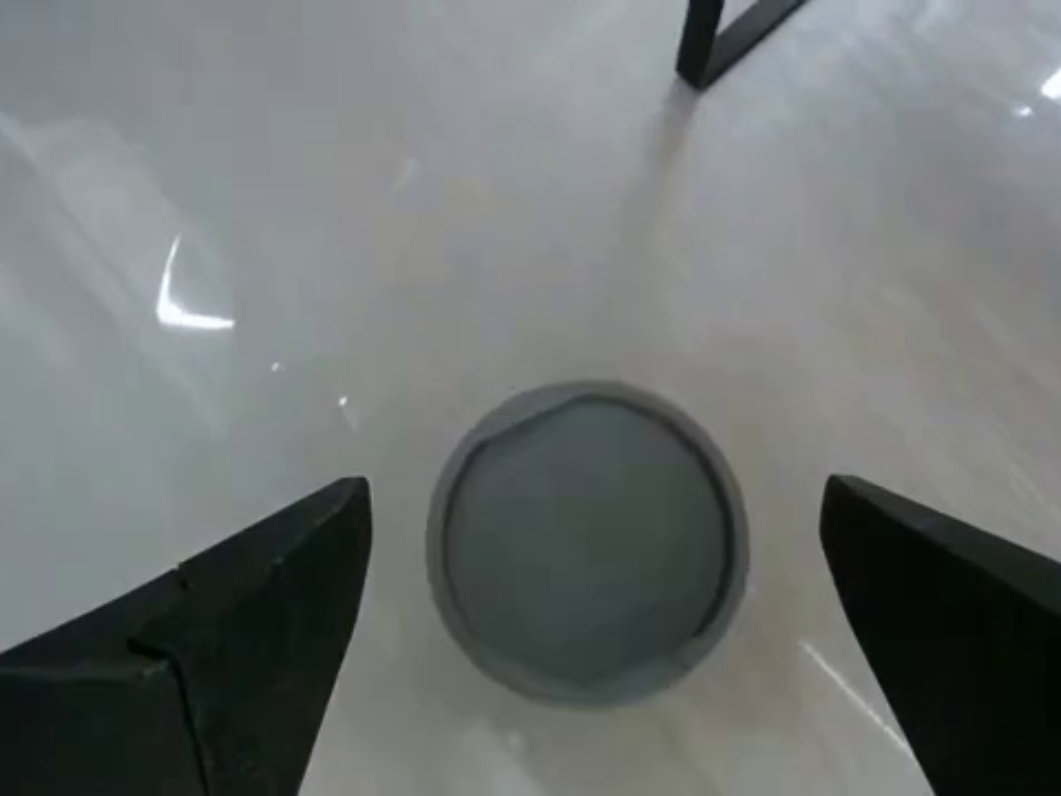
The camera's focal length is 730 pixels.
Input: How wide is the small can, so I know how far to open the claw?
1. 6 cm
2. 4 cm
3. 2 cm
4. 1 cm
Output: 1.
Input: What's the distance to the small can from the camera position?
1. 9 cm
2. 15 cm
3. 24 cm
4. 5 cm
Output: 2.
